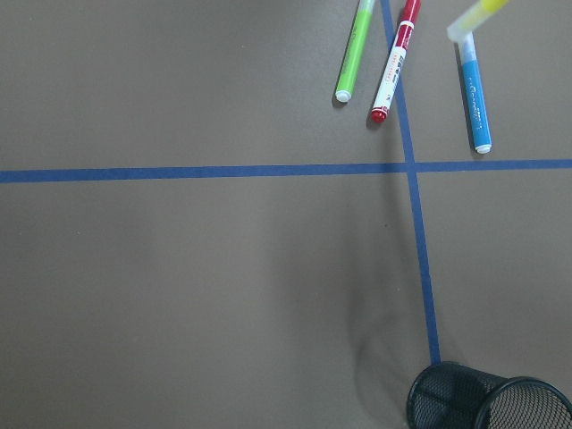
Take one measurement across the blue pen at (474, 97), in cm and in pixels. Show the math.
Actual span ≈ 12.7 cm
Edge pixels: (465, 37), (484, 153)
Span in the image = √((484 - 465)² + (153 - 37)²) = 118 px
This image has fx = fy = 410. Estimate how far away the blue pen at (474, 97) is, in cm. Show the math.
Depth = focal length · actual span / span in the image = 410 · 12.7 / 118 = 44.1 cm
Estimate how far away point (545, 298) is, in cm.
41.3
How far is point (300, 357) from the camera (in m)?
0.35
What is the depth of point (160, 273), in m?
0.34
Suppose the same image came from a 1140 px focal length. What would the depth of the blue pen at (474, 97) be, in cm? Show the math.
Depth = focal length · actual span / span in the image = 1140 · 12.7 / 118 = 122.7 cm
